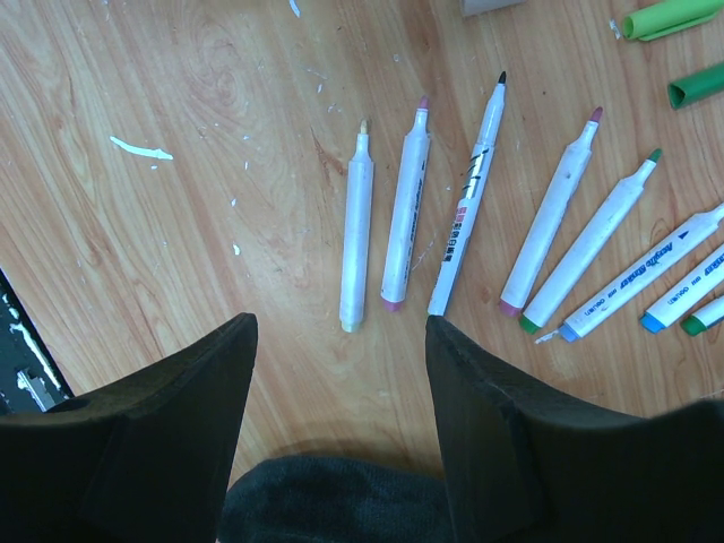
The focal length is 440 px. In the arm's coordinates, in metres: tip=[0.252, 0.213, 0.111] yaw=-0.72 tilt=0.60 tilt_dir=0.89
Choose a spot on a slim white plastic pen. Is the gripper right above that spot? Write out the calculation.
Slim white plastic pen: pixel (360, 174)
Spot straight below the gripper: (349, 261)
Gap right in the image ≈ 0.004 m
Gap up in the image ≈ 0.045 m
Image right, in the arm's axes = (cos(yaw), sin(yaw)) = (cos(-0.72), sin(-0.72)) = (0.752, -0.659)
Image up, in the arm's axes = (-sin(yaw), cos(yaw)) = (0.659, 0.752)
Move = gap right × image right + gap up × image up = 0.004 × (0.752, -0.659) + 0.045 × (0.659, 0.752) = (0.033, 0.031) m
Goal = tip + move = (0.252, 0.213) + (0.033, 0.031) = (0.285, 0.244) m
Length of the move = √(0.033² + 0.031²) = 0.045 m
Lined up (within 0.02 m)? 0.045 ≥ 0.02, so no
